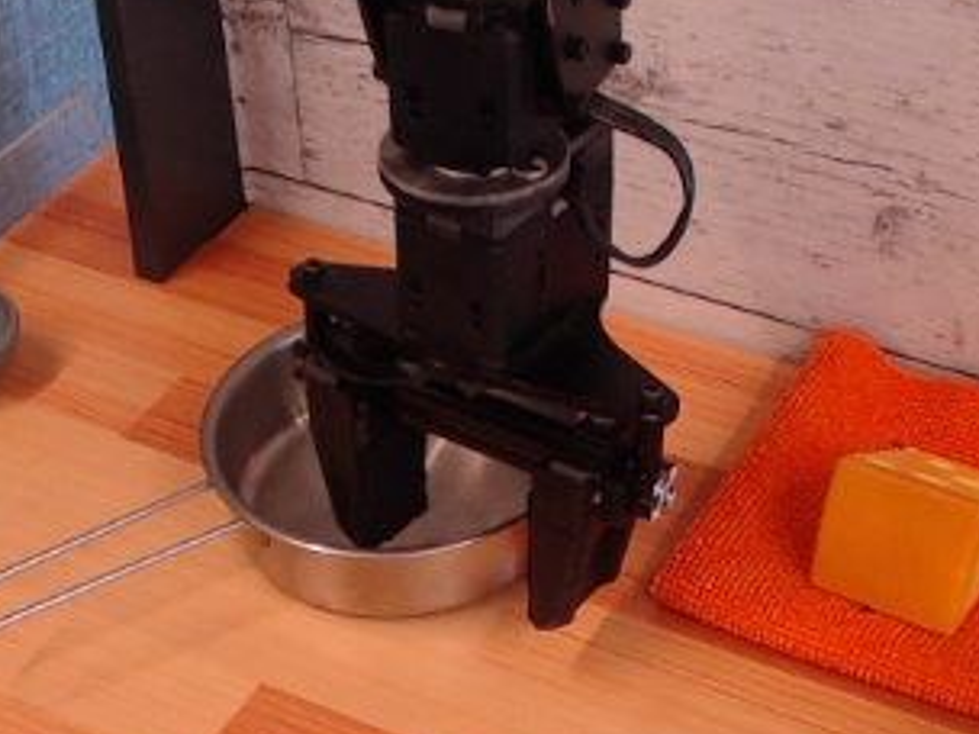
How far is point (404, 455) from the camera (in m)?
0.48
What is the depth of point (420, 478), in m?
0.49
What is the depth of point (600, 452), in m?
0.42
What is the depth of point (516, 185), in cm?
39.3
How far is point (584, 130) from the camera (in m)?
0.42
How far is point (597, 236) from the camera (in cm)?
43.7
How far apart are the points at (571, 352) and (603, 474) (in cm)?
2.8
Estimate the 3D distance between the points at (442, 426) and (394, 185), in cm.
6.9
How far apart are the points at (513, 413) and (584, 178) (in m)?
0.06
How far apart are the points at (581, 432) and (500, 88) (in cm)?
7.9
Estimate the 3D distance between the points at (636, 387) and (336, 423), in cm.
7.8
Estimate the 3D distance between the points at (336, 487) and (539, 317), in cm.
7.4
